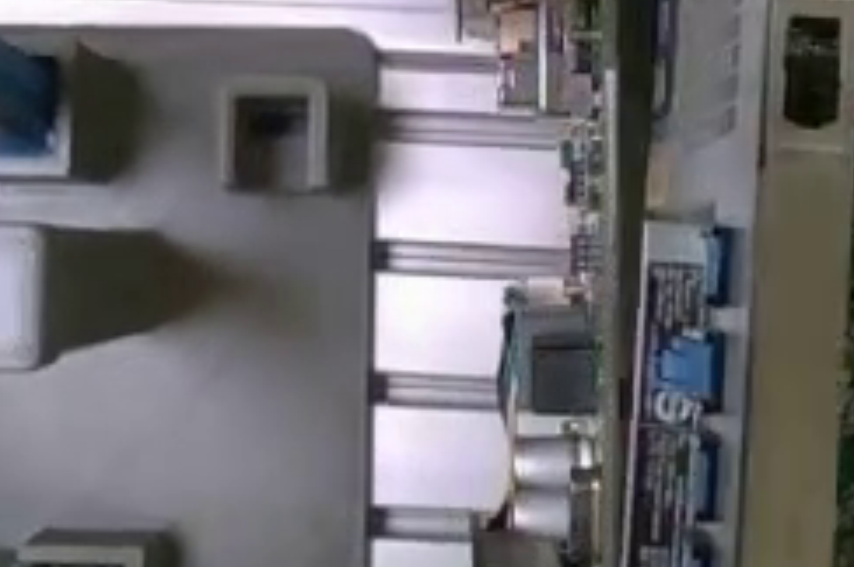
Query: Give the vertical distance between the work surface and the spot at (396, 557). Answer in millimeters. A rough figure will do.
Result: It's 0 millimetres up.
